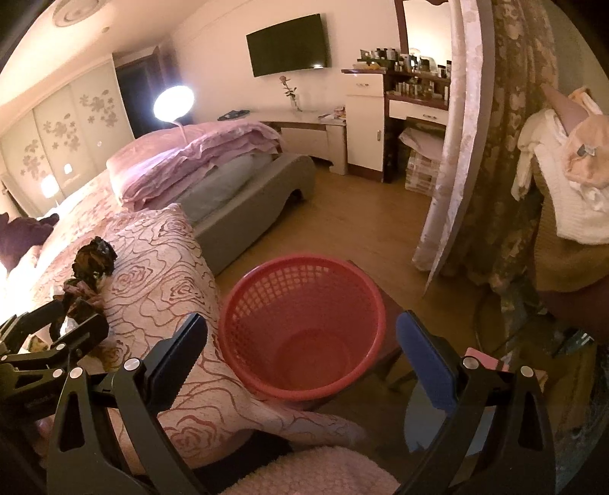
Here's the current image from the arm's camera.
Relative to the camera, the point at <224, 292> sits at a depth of 101.2cm.
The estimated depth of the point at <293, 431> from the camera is 18.9cm.
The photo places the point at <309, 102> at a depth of 187.6cm.
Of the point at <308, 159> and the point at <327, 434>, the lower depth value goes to the point at <327, 434>.
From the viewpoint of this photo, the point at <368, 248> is 110.5cm away.
